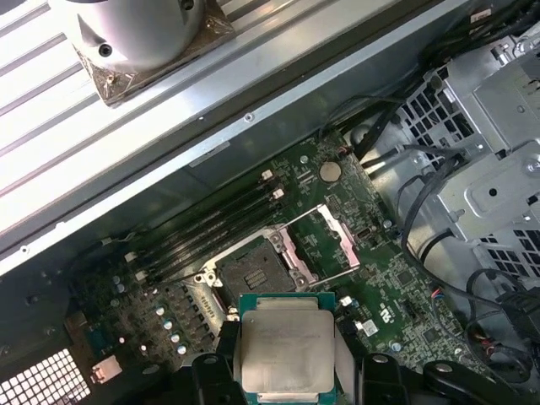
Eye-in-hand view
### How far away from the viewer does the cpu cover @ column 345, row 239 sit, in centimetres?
31.8 cm or so.

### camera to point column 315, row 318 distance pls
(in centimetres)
Roughly 15.5 cm from the viewpoint.

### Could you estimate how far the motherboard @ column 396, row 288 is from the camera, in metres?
The motherboard @ column 396, row 288 sits about 0.316 m away.

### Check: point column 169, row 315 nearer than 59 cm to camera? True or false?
true

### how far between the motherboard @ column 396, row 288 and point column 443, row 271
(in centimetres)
5.5 cm or so.

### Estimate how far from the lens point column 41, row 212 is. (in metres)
Roughly 0.176 m from the viewpoint.

